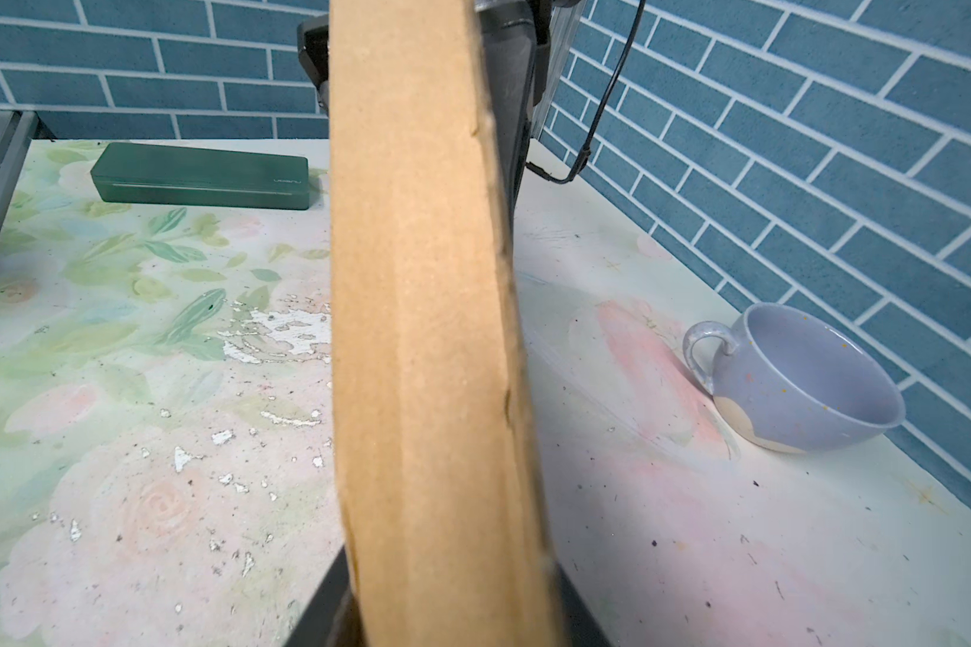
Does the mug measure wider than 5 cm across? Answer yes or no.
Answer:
Yes
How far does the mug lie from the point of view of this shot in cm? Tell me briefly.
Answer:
Close to 28.5 cm.
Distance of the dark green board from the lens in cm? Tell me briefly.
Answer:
Roughly 39.2 cm.
